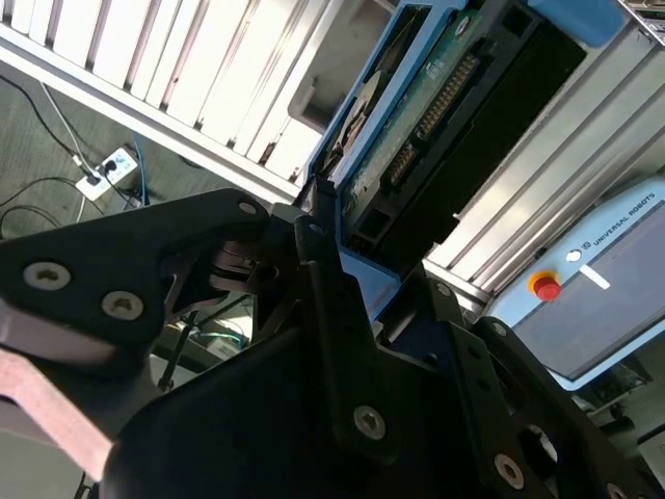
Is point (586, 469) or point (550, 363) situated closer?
point (586, 469)

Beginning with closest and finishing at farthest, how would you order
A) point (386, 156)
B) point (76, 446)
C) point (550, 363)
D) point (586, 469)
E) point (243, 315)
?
point (76, 446) < point (586, 469) < point (386, 156) < point (550, 363) < point (243, 315)

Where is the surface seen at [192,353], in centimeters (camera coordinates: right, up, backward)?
(-60.6, -46.7, -180.8)

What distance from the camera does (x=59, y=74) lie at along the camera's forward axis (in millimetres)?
426

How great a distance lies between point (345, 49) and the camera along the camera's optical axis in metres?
0.403

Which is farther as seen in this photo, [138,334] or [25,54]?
[25,54]

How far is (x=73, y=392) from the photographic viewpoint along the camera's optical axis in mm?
61

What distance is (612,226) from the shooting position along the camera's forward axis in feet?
1.561

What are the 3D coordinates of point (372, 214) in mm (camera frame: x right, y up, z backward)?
(13, 10, -127)

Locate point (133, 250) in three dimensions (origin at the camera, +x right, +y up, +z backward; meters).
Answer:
(-0.038, 0.000, -0.079)

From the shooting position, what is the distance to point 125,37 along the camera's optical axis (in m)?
0.408

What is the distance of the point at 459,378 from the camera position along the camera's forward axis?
8.6 cm

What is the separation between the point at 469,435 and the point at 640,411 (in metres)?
2.527

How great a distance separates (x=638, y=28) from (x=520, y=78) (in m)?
0.423

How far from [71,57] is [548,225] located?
574 mm

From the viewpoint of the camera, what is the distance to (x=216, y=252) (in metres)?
0.105

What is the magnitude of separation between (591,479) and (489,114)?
8.6 cm

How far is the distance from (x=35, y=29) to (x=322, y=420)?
1.666ft

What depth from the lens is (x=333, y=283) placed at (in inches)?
3.66

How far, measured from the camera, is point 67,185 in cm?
140.7

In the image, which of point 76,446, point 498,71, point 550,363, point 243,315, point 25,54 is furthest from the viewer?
point 243,315

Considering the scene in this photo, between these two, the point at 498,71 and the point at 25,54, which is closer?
the point at 498,71

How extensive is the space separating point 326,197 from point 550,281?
450 mm
